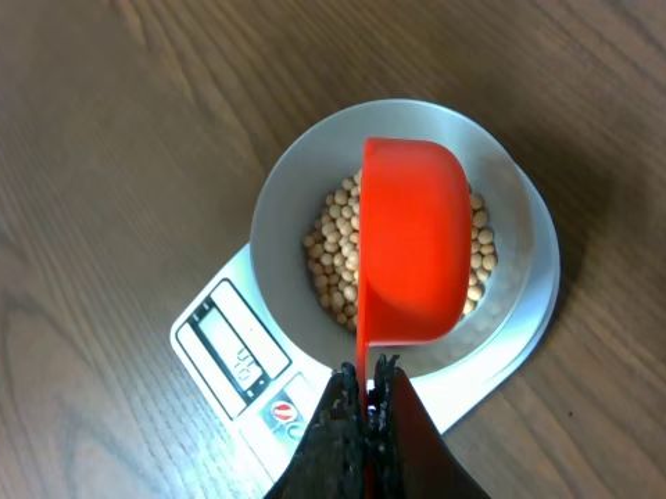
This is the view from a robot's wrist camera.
- closer to viewer the surface at column 315, row 196 vs the surface at column 138, row 277: The surface at column 315, row 196
- camera-to-surface at column 609, row 32 distance: 24.7cm
- the surface at column 570, row 132 depth estimate: 24.6cm
- the surface at column 138, row 277–the surface at column 22, row 460 distance: 15.8cm
- point-to-point distance the surface at column 63, row 351–the surface at column 292, row 272: 22.2cm
- Distance (the surface at column 315, row 196, the surface at column 609, row 32): 19.4cm
- the surface at column 63, row 351 camera range: 33.7cm
